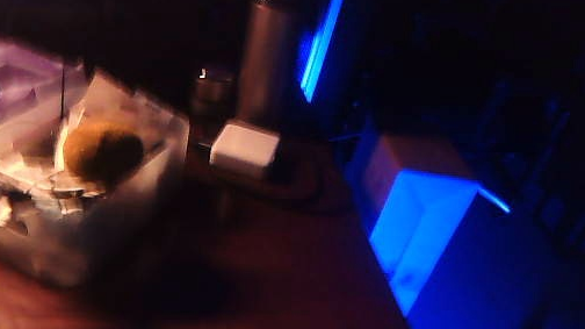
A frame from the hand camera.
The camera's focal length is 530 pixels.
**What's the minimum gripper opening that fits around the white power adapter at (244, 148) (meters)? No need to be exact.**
approx. 0.08 meters

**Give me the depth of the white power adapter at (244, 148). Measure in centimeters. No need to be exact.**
approx. 68 centimeters

